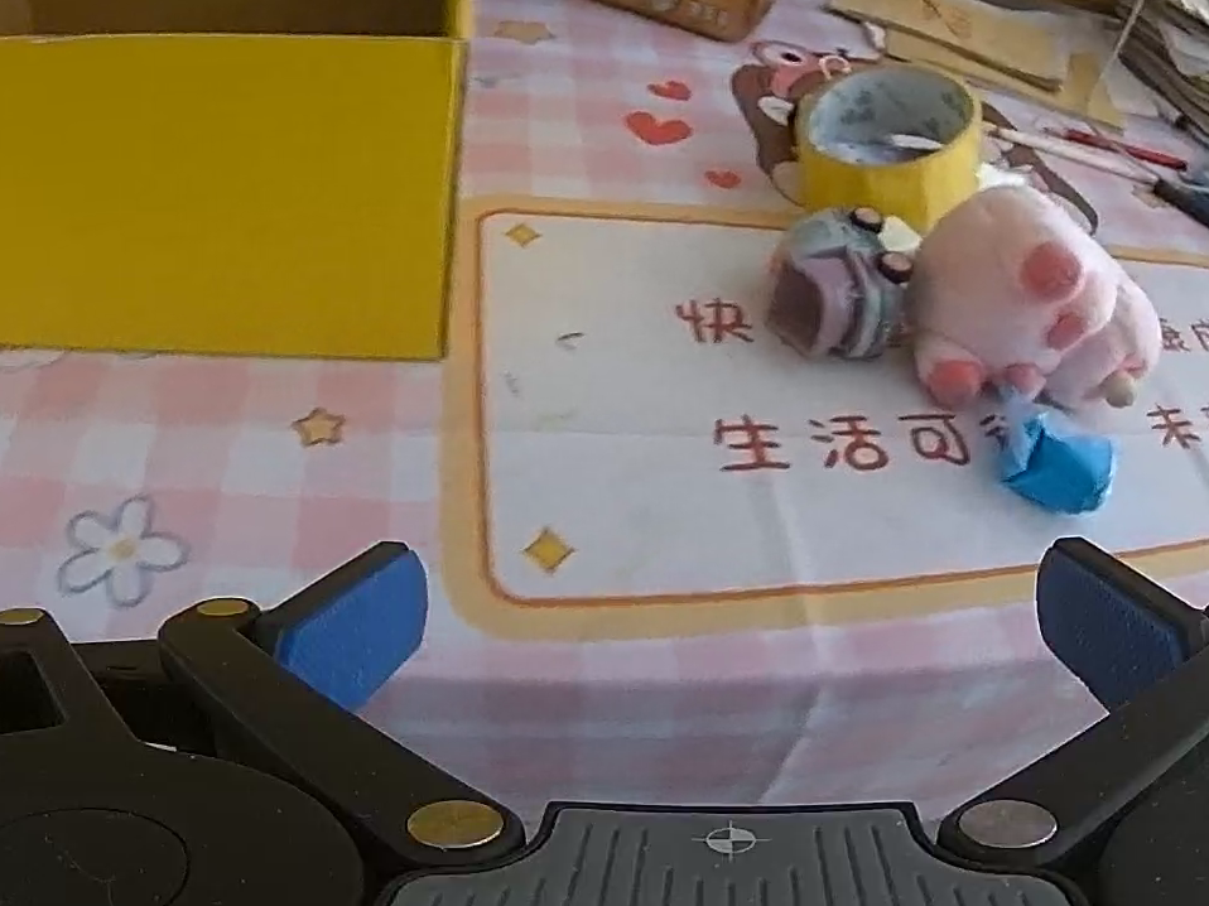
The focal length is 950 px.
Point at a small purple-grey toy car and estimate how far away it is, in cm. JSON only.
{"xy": [834, 290], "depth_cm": 34.0}
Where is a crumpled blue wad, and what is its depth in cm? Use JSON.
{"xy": [1055, 467], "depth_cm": 31.7}
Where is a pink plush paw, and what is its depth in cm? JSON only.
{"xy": [1036, 309], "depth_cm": 32.4}
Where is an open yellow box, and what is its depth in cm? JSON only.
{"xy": [128, 196], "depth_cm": 23.7}
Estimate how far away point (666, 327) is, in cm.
35.3
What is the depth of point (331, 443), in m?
0.27
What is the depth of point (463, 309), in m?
0.33
